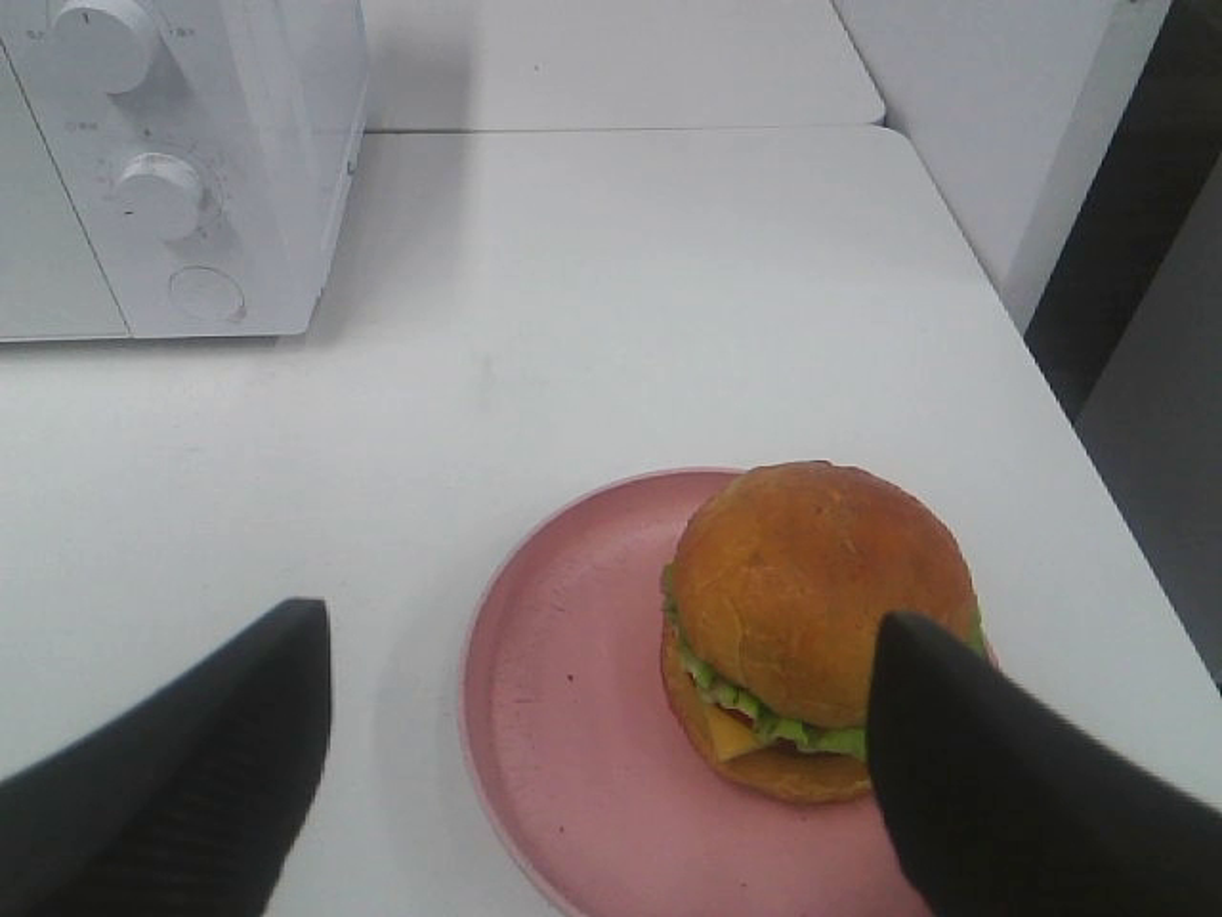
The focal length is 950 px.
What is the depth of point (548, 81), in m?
0.735
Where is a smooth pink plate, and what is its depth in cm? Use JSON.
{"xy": [575, 767], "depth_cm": 35.8}
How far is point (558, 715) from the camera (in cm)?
37.2
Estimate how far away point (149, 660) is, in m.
0.397
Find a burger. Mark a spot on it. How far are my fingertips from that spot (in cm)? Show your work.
Where the fingertips would meet: pixel (614, 672), depth: about 12.0 cm
Burger: pixel (820, 619), depth: about 30.0 cm
Ahead = object depth - fingertip depth = 30.0 - 12.0 = 18.0 cm
Right of the fingertips: about 6.5 cm
Down from the fingertips: about 3.0 cm
Total distance = sqrt(ahead^2 + right^2 + down^2) = sqrt(18.0^2 + 6.5^2 + 3.0^2) = 19.4 cm
